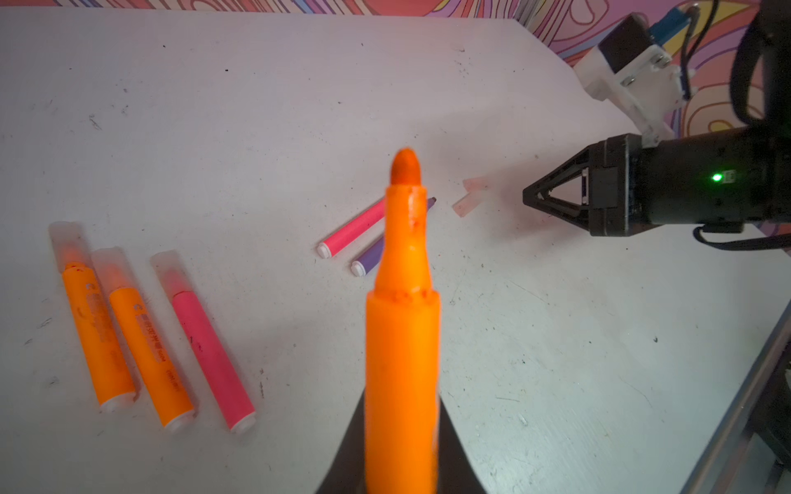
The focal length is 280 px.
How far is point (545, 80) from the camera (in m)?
0.544
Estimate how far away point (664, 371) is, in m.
0.272
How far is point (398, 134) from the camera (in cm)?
35.7
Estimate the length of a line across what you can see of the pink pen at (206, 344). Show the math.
Actual size ≈ 13.7 cm
Endpoints: (163, 251), (246, 429)
Apparent size = sqrt((246 - 163)^2 + (429 - 251)^2) = 196 px
